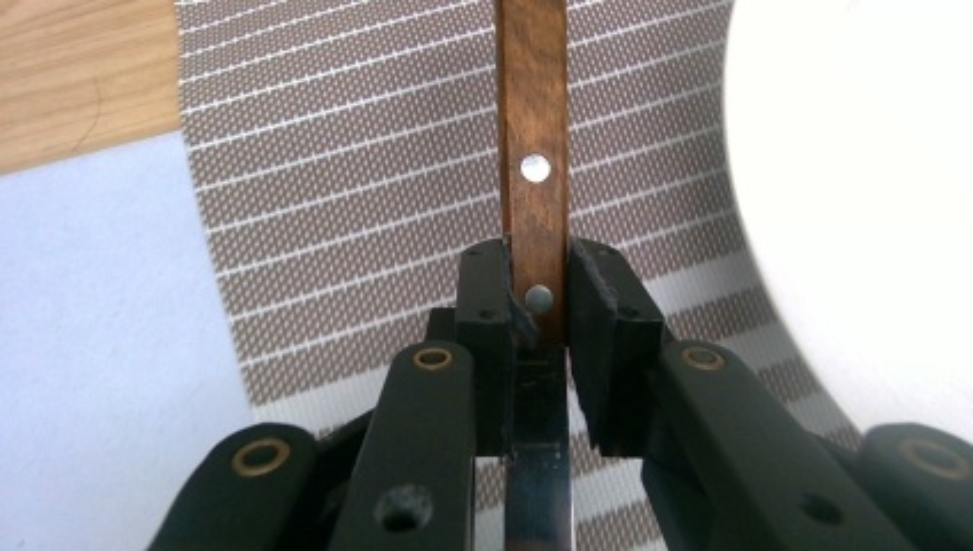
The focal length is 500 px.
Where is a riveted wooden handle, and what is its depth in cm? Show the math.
Pixel: (545, 251)
Edges: (501, 172), (565, 171)
Span in the image = sqrt((565 - 501)**2 + (172 - 171)**2) = 64 px
True span ~ 1.2 cm
Depth = focal length * true span / span in the image = 500 * 1.2 / 64 = 9.4 cm
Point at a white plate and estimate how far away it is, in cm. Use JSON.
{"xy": [850, 72], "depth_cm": 14.3}
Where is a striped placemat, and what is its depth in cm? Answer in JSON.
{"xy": [338, 88], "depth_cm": 14.9}
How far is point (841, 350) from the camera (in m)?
0.111
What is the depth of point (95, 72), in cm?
16.8
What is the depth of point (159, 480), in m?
0.131
